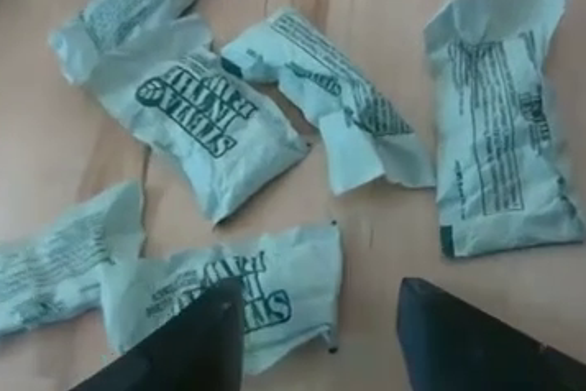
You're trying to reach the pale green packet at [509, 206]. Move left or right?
right

